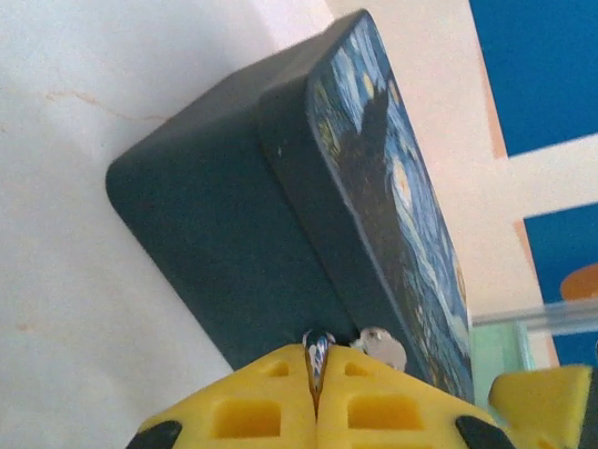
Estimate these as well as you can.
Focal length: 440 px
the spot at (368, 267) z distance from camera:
0.12 m
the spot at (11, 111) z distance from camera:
0.12 m
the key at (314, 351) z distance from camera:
0.09 m
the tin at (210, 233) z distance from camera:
0.13 m
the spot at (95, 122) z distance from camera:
0.14 m
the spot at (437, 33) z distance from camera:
0.46 m
